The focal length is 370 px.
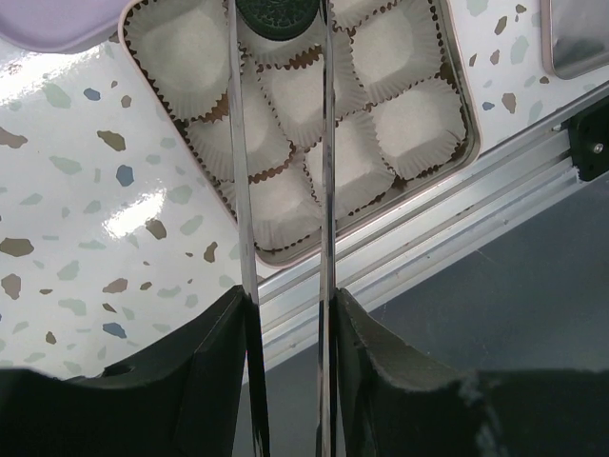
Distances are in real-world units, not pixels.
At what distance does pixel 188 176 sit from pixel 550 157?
331mm

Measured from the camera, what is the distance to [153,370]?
2.74 inches

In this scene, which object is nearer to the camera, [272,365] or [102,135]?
[102,135]

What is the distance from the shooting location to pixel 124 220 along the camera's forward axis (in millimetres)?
281

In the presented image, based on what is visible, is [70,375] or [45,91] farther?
[70,375]

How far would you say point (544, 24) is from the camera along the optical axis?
0.295 metres

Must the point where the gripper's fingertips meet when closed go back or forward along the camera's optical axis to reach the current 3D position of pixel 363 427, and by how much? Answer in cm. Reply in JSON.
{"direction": "back", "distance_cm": 7.8}

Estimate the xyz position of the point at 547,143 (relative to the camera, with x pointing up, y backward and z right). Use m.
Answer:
(0.083, -0.344, 0.222)

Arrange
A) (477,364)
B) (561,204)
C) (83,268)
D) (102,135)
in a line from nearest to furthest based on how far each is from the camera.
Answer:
1. (102,135)
2. (83,268)
3. (561,204)
4. (477,364)

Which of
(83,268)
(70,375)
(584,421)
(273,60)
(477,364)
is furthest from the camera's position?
(477,364)

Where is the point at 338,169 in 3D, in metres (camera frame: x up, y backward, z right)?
(0.047, -0.283, 0.021)

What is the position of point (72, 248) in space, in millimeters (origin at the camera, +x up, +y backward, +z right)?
(-13, -280, -181)

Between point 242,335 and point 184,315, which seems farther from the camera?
point 184,315

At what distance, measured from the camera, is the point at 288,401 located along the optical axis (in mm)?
393

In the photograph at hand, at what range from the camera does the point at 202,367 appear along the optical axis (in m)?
0.080

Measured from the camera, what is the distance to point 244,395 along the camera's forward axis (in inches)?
14.75

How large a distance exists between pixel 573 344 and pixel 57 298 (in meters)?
0.575

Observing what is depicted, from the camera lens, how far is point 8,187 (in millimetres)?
253

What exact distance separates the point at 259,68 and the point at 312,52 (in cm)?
3.5

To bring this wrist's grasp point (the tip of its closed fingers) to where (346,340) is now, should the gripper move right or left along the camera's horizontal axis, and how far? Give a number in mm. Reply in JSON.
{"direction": "right", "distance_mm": 18}

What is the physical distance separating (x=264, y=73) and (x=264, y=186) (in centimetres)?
7.7

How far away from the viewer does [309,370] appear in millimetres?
384

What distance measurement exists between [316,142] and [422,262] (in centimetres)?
17.4

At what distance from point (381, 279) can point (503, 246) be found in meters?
0.135

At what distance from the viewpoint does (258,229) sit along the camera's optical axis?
0.288 metres

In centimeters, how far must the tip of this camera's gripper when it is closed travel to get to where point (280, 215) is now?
14.4

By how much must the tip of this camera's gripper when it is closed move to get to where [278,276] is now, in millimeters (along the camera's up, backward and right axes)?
(-16, -185, -21)
